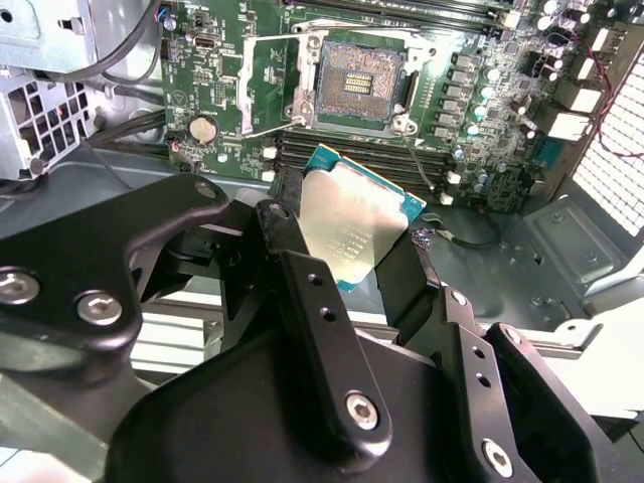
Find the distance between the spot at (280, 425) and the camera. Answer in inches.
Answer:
approximately 2.5 inches
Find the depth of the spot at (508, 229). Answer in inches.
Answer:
approximately 12.3 inches
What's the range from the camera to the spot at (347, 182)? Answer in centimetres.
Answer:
approximately 13.7 centimetres
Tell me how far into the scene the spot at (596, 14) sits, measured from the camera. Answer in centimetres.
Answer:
approximately 25.6 centimetres
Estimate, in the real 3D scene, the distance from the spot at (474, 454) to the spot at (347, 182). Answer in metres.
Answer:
approximately 0.091 metres
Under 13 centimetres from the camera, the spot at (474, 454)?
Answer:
yep
